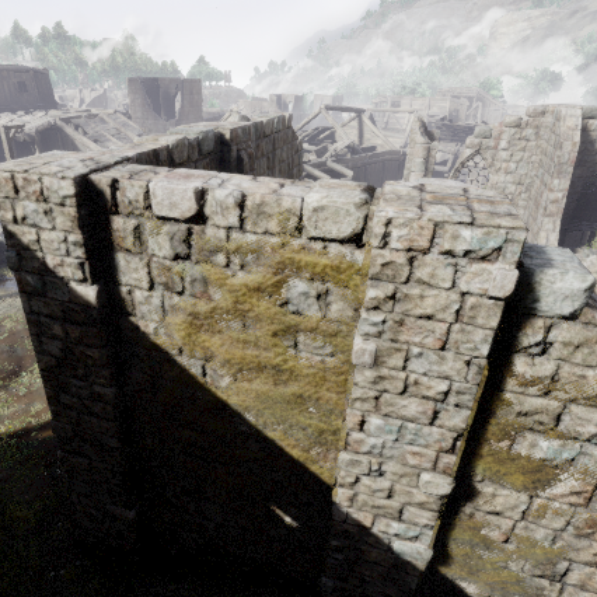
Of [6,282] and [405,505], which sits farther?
[6,282]

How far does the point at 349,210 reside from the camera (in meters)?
4.63

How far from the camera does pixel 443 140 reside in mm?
51790

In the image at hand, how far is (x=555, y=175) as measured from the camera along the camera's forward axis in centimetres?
1900

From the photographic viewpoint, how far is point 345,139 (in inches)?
1388

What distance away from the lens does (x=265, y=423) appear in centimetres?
613

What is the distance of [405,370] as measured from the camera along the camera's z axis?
4929 millimetres

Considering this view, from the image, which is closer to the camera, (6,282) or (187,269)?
(187,269)

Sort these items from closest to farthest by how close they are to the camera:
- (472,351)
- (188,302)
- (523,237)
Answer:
1. (523,237)
2. (472,351)
3. (188,302)

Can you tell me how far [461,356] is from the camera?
15.5 feet

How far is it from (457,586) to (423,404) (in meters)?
3.49

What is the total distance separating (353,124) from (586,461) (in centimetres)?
3962

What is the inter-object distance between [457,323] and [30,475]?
11.0 metres

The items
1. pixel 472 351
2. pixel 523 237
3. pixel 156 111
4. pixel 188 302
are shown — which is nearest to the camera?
pixel 523 237

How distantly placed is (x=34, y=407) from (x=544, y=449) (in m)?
13.6

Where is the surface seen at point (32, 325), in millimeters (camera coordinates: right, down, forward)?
(-3849, 397, 6153)

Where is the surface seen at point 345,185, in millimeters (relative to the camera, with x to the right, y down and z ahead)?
(500, -1233, 5056)

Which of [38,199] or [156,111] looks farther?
[156,111]

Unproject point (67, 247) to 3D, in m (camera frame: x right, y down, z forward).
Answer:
(-2.89, -0.64, 5.39)

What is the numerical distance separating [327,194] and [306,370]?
85.5 inches

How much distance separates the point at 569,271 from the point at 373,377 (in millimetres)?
2129

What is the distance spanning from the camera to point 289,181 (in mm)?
5359

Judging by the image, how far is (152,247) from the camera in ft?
17.8
